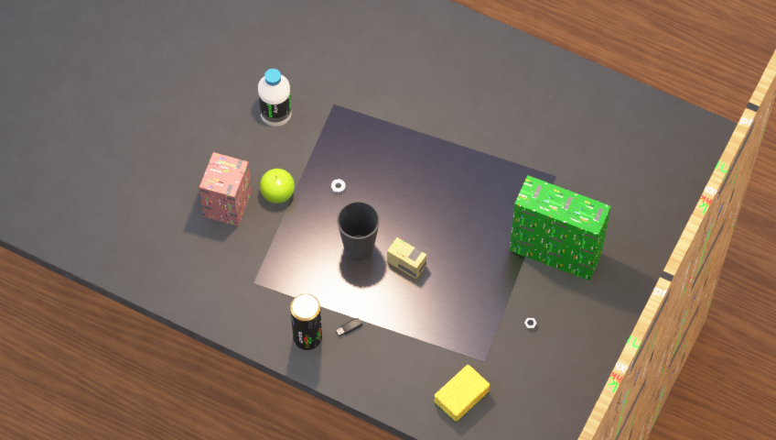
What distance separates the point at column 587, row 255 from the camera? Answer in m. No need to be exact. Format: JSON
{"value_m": 3.9}

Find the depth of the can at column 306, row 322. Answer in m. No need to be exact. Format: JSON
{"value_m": 3.8}

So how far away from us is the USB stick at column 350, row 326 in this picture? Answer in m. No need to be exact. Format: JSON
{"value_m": 3.9}

